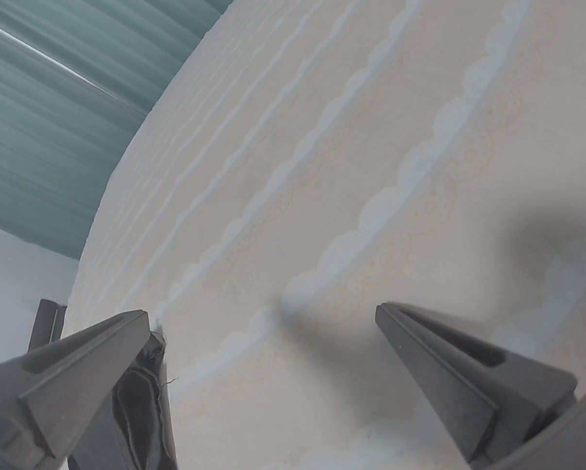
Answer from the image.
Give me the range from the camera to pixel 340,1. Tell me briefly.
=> Depth: 19.3 cm.
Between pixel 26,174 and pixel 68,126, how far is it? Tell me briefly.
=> My estimate is 56.5 cm.
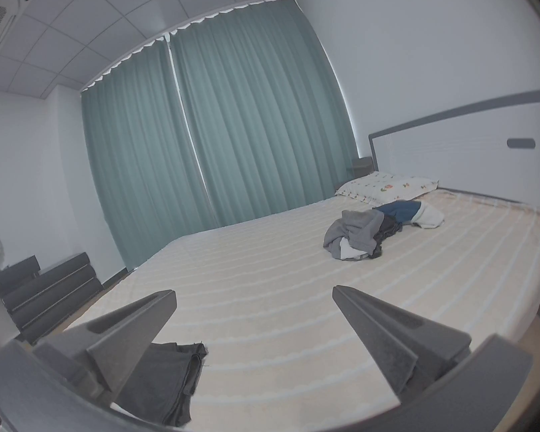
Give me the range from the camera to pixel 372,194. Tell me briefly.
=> Depth: 101.8 cm.
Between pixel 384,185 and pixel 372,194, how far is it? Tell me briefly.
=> My estimate is 9.8 cm.
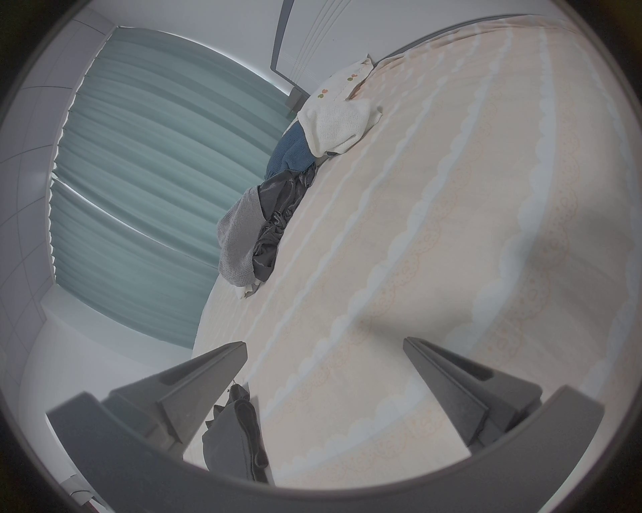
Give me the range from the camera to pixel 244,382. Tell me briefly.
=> Depth: 23.3 cm.
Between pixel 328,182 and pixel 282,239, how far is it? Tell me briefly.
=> My estimate is 14.8 cm.
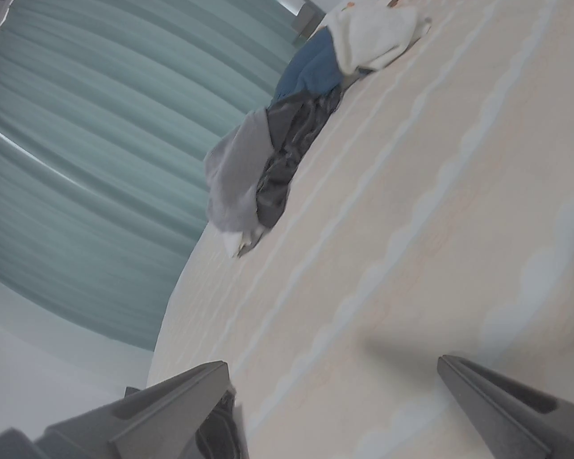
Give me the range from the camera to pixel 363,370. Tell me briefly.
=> Depth: 10.8 cm.
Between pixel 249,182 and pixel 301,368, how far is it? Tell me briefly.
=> My estimate is 26.6 cm.
